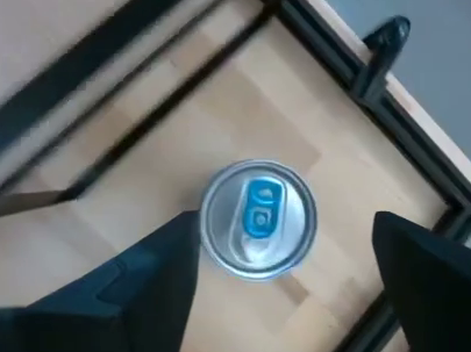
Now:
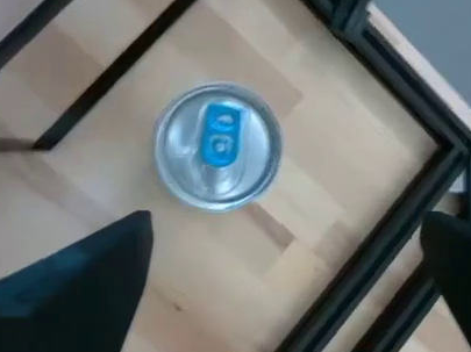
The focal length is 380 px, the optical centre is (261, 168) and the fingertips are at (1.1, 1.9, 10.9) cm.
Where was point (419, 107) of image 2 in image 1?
[432, 170]
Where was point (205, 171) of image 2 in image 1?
[244, 241]
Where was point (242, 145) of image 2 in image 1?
[280, 218]
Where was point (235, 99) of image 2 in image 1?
[274, 174]
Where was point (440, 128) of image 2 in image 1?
[451, 191]
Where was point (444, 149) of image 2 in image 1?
[455, 211]
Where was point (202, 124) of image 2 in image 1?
[245, 199]
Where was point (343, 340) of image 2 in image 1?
out of view
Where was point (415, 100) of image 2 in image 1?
[428, 164]
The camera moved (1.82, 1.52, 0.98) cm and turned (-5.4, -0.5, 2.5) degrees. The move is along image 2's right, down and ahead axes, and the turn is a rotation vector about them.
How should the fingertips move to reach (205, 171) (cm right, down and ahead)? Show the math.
Match in image 1: (244, 241)
Lens distortion: small
Corrected for the turn = (244, 241) rotated by (5.4, 0.5, -2.5) degrees = (250, 205)
Parallax in x = 250 − 205 = 45 px
Pixels from centre = 250 − 261 = -11 px
Depth = (focal length × move right − pixels from centre × move ahead) / parallax = (380 × 1.82 − (-11) × 0.98) / 45 = (691.6 − (-10.78)) / 45 = 702.38 / 45 = 15.6 cm
Right of the camera = (x − centre x) × depth / focal length = (205 − 261) × 15.6 / 380 = -2.3 cm
Down from the camera = (y − centre y) × depth / focal length = (171 − 168) × 15.6 / 380 = 0.1 cm
Offset = (right, down, depth) − fingertips = (-2.3, 0.1, 15.6) − (1.1, 1.9, 10.9) = (-3.4, -1.8, 4.7) cm
Between the fingers? no
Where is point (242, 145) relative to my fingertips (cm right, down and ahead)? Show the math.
Match in image 1: (280, 218)
Lens distortion: small
Corrected for the turn = (280, 218) rotated by (5.4, 0.5, -2.5) degrees = (285, 181)
Parallax in x = 285 − 242 = 43 px
Pixels from centre = 285 − 261 = 24 px
Depth = (focal length × move right − pixels from centre × move ahead) / parallax = (380 × 1.82 − 24 × 0.98) / 43 = (691.6 − 23.52) / 43 = 668.08 / 43 = 15.5 cm
Right of the camera = (x − centre x) × depth / focal length = (242 − 261) × 15.5 / 380 = -0.8 cm
Down from the camera = (y − centre y) × depth / focal length = (145 − 168) × 15.5 / 380 = -0.9 cm
Offset = (right, down, depth) − fingertips = (-0.8, -0.9, 15.5) − (1.1, 1.9, 10.9) = (-1.9, -2.8, 4.6) cm
Between the fingers? no
